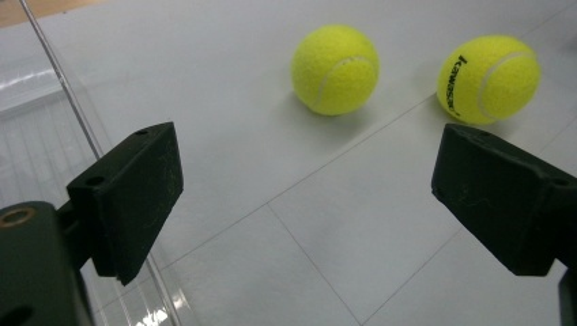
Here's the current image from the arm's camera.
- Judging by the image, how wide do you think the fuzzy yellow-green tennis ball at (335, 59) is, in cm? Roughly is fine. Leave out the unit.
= 6
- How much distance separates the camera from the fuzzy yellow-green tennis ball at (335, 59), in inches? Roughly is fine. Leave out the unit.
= 8
